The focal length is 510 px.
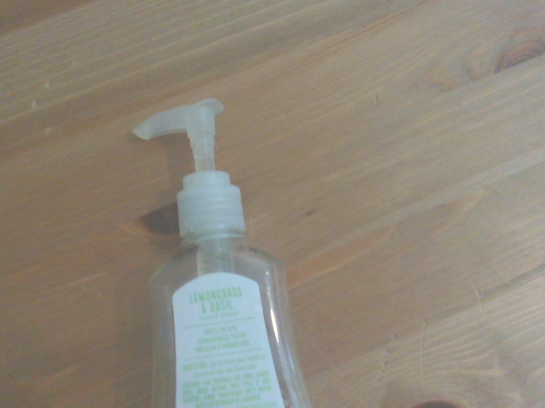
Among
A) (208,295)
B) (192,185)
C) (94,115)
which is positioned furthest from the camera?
(94,115)

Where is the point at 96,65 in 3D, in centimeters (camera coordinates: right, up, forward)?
(-8.0, 6.8, 24.1)

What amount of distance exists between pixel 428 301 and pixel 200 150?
120mm

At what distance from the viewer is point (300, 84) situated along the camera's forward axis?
24.2cm

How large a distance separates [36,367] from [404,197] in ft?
0.57

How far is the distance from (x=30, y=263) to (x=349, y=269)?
139 mm

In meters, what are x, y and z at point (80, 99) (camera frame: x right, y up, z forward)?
(-0.087, 0.051, 0.238)

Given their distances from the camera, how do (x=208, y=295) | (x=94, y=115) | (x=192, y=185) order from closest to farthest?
(x=208, y=295), (x=192, y=185), (x=94, y=115)

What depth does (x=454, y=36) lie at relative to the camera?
0.25m

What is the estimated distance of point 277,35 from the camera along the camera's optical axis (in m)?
0.25

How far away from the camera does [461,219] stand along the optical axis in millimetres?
233

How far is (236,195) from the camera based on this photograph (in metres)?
0.21

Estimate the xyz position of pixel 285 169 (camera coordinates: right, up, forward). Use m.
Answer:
(0.007, 0.019, 0.235)

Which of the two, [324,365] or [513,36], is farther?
[513,36]

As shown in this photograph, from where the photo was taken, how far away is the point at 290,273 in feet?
0.74

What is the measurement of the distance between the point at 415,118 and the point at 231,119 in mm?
85

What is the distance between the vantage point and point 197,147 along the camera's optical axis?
0.23 m

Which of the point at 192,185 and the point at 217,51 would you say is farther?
the point at 217,51

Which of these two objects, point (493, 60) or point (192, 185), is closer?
point (192, 185)

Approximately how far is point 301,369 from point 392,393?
4.0cm

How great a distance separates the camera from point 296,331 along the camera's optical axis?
223 mm

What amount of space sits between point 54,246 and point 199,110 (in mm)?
87

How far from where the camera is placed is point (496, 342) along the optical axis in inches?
8.83
